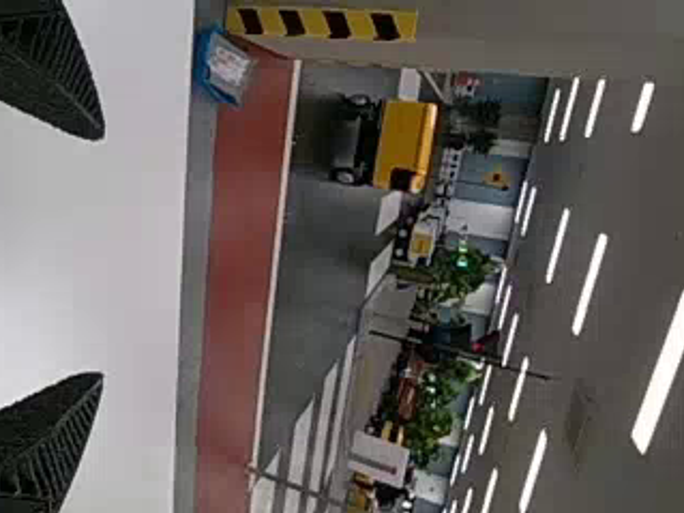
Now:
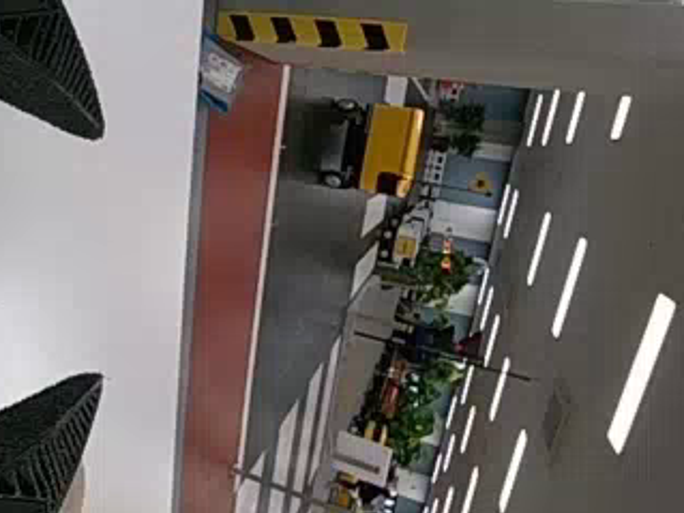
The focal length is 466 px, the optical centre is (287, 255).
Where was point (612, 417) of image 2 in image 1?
[636, 417]
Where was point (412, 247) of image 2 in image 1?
[428, 246]
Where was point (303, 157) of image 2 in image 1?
[314, 154]
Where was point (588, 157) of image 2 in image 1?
[609, 151]
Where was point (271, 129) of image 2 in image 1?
[281, 126]
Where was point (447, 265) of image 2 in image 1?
[463, 263]
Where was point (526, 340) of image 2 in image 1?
[545, 338]
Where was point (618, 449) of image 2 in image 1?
[643, 450]
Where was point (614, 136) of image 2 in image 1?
[635, 128]
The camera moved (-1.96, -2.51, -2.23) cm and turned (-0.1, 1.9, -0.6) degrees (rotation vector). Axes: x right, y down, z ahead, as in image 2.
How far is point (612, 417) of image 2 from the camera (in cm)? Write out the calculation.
Match in image 1: (636, 417)
Lens distortion: small
Without the rotation = (636, 417) rotated by (0.1, -1.9, 0.6) degrees = (611, 416)
Shift in x = 611 - 612 = -1 px, too small to triangulate
Depth ≈ 380.3 cm
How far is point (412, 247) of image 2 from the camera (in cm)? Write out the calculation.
Match in image 1: (428, 246)
Lens distortion: small
Without the rotation = (428, 246) rotated by (0.1, -1.9, 0.6) degrees = (411, 247)
Shift in x = 411 - 412 = -1 px, too small to triangulate
Depth ≈ 878.8 cm
